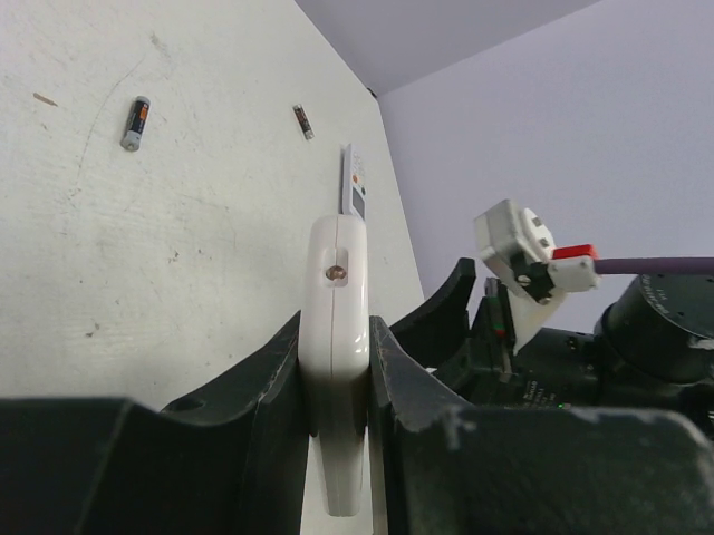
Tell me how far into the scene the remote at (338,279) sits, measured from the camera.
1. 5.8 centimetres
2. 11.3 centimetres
2
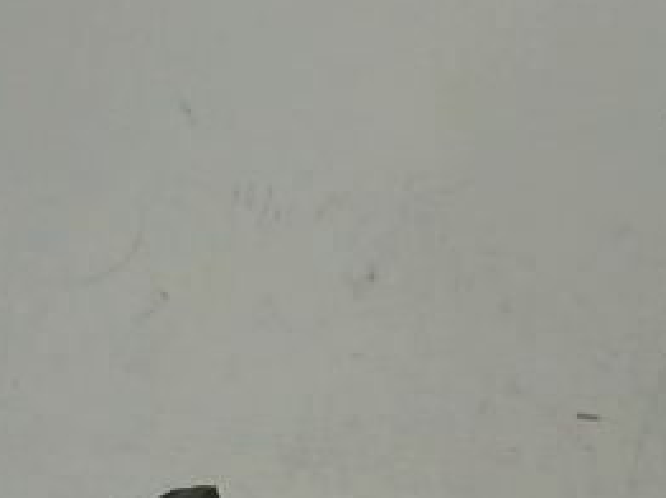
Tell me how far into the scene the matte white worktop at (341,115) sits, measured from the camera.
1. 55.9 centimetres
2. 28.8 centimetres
1
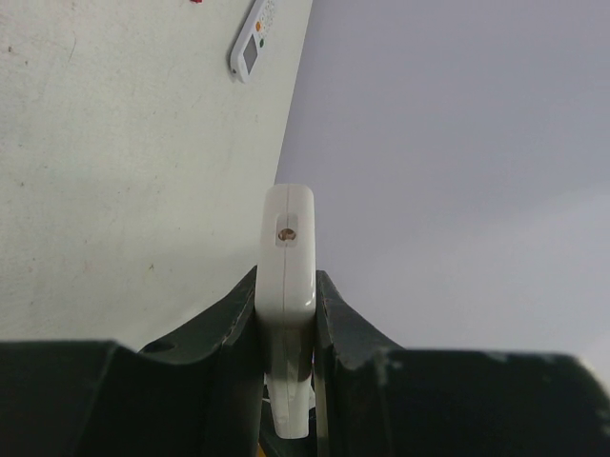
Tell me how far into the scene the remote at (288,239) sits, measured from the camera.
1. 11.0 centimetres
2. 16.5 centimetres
1
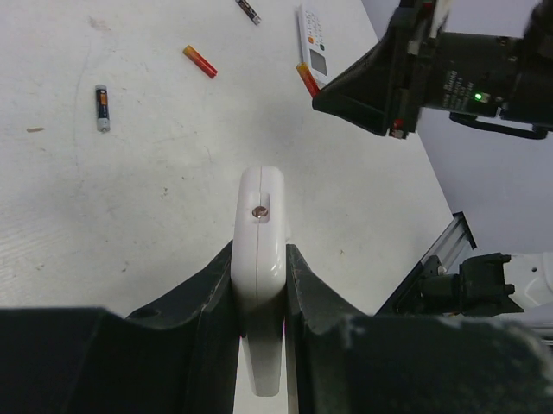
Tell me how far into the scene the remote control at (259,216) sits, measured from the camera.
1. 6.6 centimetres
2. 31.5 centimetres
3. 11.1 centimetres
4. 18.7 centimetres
3
